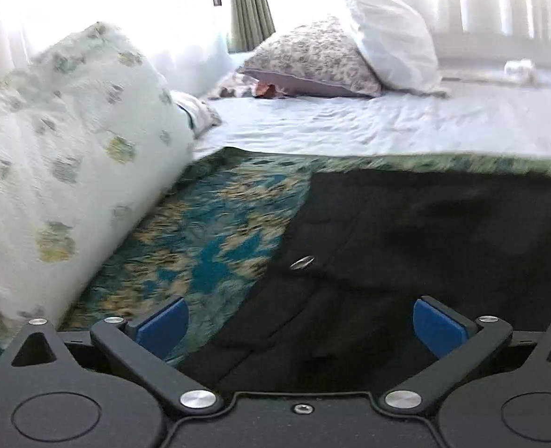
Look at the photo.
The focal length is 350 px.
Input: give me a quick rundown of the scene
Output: A gripper is facing a bed with a piece of black fabric spread over a patterned teal cover. A pale flowered cushion stands on the left, with white bedding and more pillows behind. Bright light comes in through pale curtains at the back.
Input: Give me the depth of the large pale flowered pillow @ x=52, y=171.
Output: 33.4 cm
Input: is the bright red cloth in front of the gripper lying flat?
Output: The cloth in front of the gripper is black, not red, and it's lying mostly flat.
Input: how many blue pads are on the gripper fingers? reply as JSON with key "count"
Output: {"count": 2}
